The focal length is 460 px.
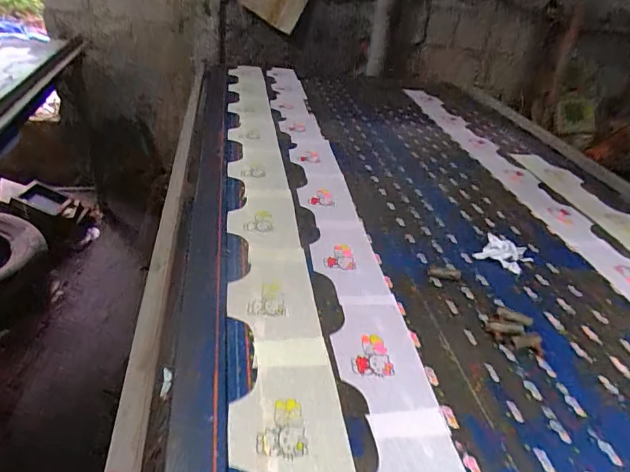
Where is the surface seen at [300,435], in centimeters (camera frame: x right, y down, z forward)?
(-1.9, 25.9, 60.0)

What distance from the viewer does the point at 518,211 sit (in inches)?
49.40

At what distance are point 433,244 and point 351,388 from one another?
1.553ft

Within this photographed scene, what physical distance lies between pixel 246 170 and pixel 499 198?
72.7 centimetres

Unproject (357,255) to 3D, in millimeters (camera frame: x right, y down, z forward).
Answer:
(89, 40, 972)

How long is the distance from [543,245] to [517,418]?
553mm

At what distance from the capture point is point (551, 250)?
1.072 meters

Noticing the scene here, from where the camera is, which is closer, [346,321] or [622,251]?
[346,321]

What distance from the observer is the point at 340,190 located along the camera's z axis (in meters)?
1.227

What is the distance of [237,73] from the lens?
2126mm

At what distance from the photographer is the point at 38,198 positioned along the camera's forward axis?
2486mm

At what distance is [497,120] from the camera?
80.51 inches

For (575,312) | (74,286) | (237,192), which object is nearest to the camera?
(575,312)

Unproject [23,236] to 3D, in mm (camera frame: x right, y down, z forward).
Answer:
(-1469, 2, 2331)

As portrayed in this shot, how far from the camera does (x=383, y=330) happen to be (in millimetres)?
777

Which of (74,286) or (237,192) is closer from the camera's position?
(237,192)

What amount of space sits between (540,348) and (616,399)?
4.91 inches

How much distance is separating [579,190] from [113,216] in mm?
2281

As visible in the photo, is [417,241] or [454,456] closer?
[454,456]

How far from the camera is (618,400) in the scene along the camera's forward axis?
71.6cm

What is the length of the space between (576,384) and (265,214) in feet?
2.241

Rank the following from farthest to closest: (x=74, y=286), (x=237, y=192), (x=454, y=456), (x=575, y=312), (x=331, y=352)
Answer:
1. (x=74, y=286)
2. (x=237, y=192)
3. (x=575, y=312)
4. (x=331, y=352)
5. (x=454, y=456)

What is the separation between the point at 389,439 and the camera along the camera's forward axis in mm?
604
